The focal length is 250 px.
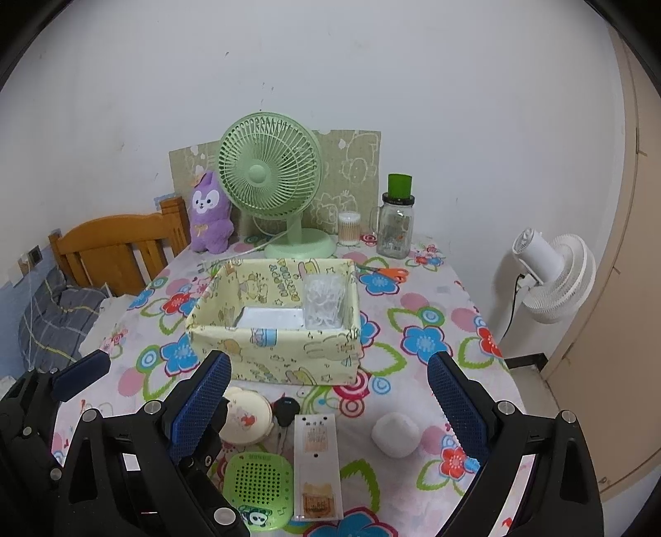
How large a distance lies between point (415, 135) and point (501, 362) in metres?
0.545

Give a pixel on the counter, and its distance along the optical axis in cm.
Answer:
[413, 298], 44.4 cm

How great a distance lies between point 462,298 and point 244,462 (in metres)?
0.446

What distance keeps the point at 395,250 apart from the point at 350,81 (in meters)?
0.433

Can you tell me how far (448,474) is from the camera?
0.189 meters

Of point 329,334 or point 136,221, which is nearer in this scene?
point 329,334

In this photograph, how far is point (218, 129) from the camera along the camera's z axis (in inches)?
21.30

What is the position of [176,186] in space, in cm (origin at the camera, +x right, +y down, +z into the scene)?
(-45.7, -28.9, 62.6)

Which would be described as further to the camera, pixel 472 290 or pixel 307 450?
pixel 472 290

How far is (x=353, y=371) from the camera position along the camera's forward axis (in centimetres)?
27.5

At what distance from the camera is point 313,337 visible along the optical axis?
0.802 feet

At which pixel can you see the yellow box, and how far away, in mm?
[273,351], 257 mm

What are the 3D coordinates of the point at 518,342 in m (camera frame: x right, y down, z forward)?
(0.918, 0.286, 0.956)

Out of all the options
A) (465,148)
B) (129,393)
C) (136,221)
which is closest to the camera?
(129,393)

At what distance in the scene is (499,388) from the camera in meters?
0.269

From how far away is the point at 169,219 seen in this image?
2.085 ft

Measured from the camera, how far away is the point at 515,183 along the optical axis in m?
0.567

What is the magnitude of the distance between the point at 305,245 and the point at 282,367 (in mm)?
362

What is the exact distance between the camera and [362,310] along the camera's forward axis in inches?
16.58
